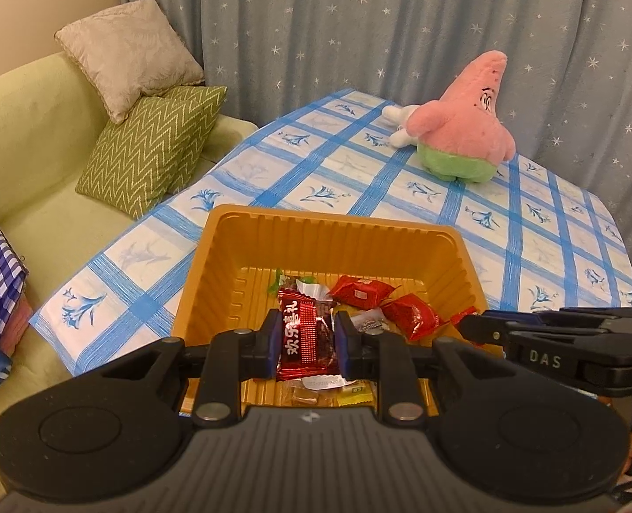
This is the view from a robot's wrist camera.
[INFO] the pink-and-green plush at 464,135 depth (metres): 0.46
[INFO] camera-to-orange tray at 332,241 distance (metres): 0.35
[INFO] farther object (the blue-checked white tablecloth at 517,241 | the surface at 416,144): surface at 416,144
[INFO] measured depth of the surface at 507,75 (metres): 0.62
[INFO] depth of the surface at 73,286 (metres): 0.30
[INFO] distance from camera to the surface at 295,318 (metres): 0.15
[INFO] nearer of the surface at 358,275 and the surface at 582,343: surface at 582,343
